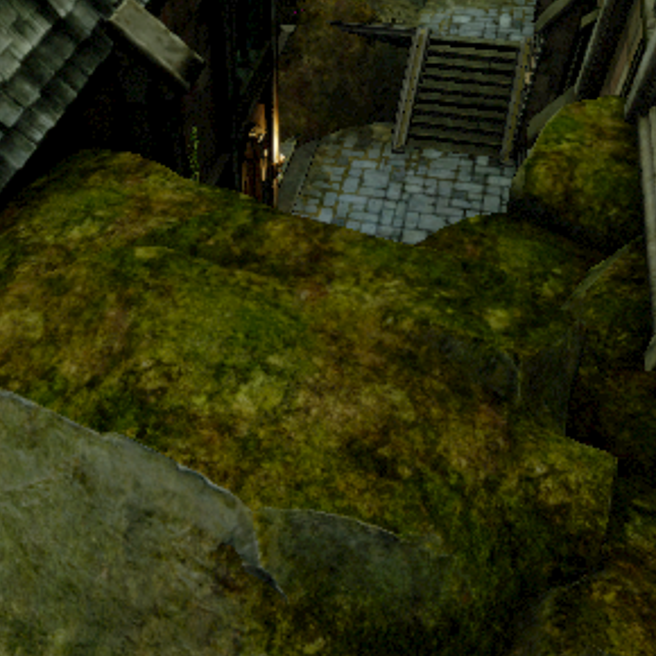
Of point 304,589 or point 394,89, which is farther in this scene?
point 394,89

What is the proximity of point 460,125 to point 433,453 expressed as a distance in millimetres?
24936

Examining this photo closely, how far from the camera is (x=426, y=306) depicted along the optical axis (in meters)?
5.77

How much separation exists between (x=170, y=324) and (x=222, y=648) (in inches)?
92.5

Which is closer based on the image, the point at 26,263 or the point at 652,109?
the point at 26,263

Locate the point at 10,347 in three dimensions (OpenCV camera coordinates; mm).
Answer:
(-2403, 160, 5242)

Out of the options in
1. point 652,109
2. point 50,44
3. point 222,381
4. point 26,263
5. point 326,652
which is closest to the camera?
point 326,652

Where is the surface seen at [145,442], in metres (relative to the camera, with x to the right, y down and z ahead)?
(-1.21, 0.76, 4.58)

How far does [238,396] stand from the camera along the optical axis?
4970 mm

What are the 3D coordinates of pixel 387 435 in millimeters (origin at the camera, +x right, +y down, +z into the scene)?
(384, 762, 4956)

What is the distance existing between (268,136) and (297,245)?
52.1 ft

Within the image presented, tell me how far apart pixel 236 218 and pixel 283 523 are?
10.5 ft

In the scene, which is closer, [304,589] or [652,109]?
[304,589]

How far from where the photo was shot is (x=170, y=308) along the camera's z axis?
547 cm

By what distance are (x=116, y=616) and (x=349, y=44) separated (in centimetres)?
2788

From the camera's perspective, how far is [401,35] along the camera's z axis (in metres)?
29.5

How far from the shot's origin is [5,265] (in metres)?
7.76

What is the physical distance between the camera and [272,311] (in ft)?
18.4

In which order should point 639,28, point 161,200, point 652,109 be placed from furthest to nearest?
point 639,28 > point 652,109 > point 161,200

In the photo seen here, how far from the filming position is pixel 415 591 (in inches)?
181

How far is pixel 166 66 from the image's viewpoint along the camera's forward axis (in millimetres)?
11289

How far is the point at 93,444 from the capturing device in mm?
4755

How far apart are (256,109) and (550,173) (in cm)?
1012
